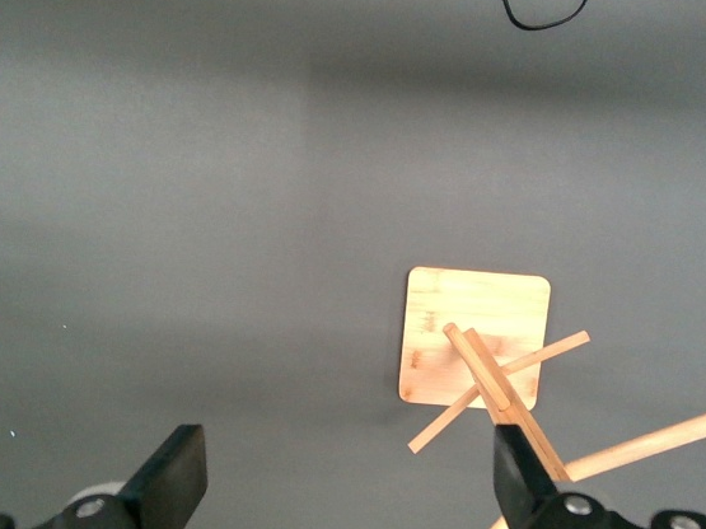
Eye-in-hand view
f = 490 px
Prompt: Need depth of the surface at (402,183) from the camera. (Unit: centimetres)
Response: 56.4 centimetres

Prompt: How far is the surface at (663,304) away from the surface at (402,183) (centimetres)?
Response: 33.6 centimetres

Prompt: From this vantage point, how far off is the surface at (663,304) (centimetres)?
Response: 55.7 centimetres

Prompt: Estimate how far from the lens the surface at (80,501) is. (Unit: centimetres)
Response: 10.9 centimetres

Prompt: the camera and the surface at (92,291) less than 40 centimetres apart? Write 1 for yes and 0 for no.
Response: 0

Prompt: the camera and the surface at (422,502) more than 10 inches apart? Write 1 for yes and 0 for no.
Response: 1

